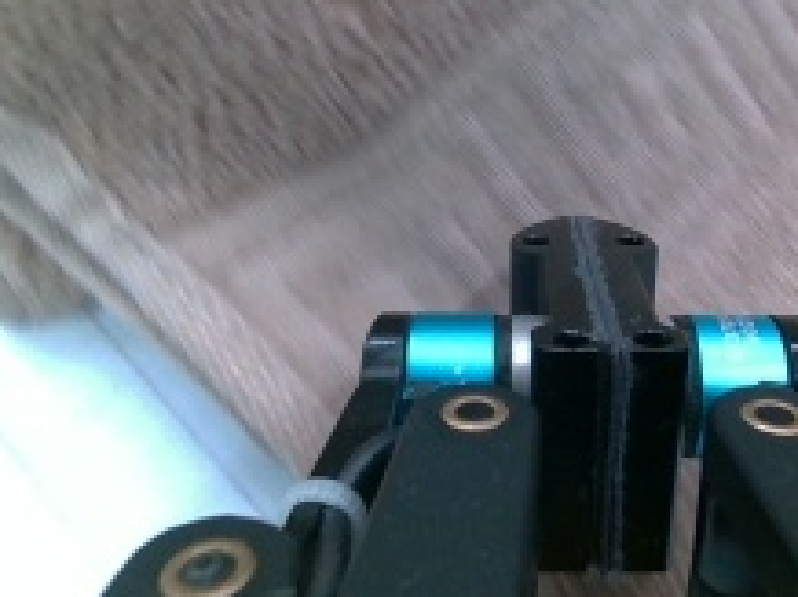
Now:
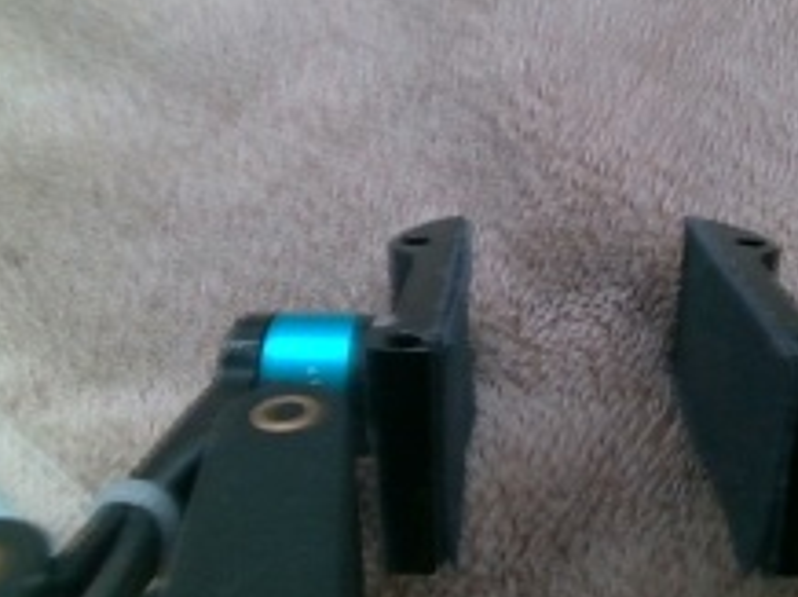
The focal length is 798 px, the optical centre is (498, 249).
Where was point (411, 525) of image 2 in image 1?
on the gripper
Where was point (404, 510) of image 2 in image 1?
on the gripper
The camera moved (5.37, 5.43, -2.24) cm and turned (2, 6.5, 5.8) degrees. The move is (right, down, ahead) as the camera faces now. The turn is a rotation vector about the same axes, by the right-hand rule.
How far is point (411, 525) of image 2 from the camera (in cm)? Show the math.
In image 1: it moves with the camera, so can't triangulate
Estimated depth: about 8.1 cm
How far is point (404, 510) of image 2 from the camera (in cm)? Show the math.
In image 1: it moves with the camera, so can't triangulate
Estimated depth: about 8.1 cm
